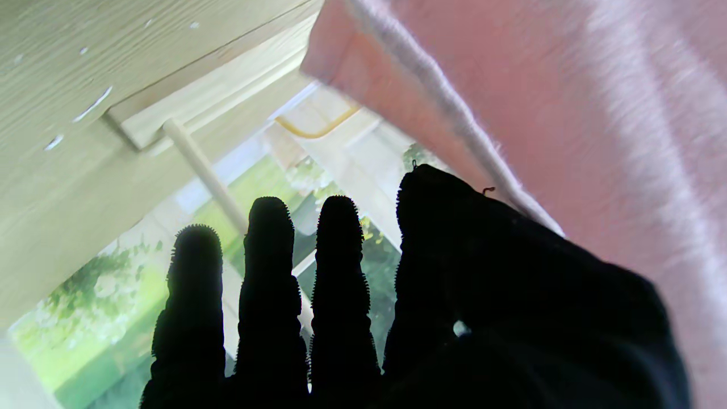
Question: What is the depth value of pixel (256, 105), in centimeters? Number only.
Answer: 42.8

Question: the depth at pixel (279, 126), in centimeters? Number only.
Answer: 53.1

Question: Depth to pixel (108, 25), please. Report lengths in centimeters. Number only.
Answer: 18.7

